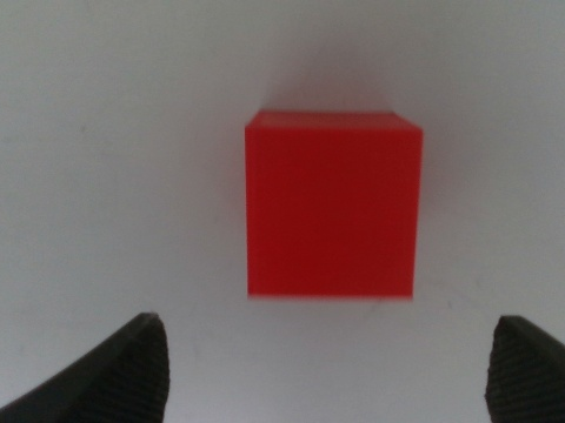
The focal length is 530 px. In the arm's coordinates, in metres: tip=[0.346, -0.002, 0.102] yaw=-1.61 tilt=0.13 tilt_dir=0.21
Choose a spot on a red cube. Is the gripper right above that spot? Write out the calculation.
Red cube: at (332, 202)
Spot straight below the gripper: (329, 291)
Offset right in the image: about 0.001 m
Offset up in the image: about 0.026 m
Image right, in the arm's axes = (cos(yaw), sin(yaw)) = (cos(-1.61), sin(-1.61)) = (-0.039, -0.999)
Image up, in the arm's axes = (-sin(yaw), cos(yaw)) = (0.999, -0.039)
Move = offset right * image right + offset up * image up = 0.001 * (-0.039, -0.999) + 0.026 * (0.999, -0.039) = (0.026, -0.002) m
Target = tip + move = (0.346, -0.002) + (0.026, -0.002) = (0.372, -0.004) m
Distance to move = sqrt(0.026^2 + (-0.002)^2) = 0.026 m
Lined up (within 0.02 m)? 0.026 >= 0.02, so no
